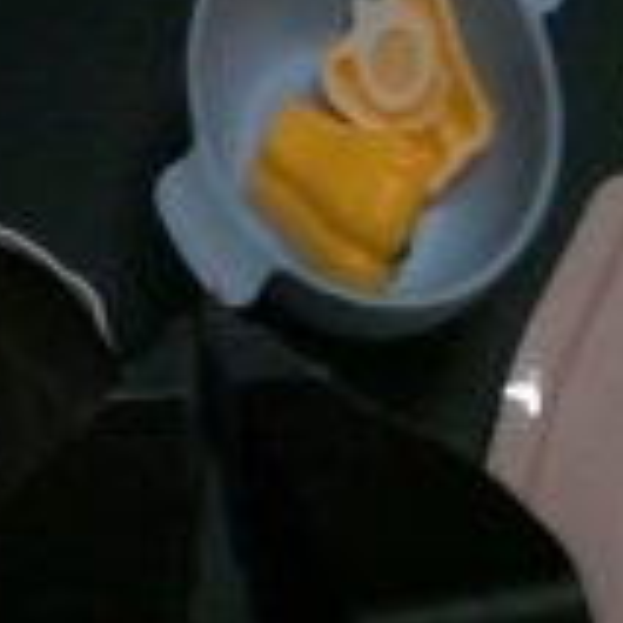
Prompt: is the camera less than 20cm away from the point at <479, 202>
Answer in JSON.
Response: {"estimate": false}

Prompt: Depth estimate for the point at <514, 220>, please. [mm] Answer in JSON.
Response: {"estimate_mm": 286}

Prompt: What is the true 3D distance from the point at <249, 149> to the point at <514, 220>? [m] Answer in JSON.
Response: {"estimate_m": 0.087}

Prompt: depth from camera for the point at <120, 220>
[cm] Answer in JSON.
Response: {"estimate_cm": 30.3}

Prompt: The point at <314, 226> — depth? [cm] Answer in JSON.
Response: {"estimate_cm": 29.3}

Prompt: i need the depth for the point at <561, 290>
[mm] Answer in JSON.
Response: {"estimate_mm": 318}

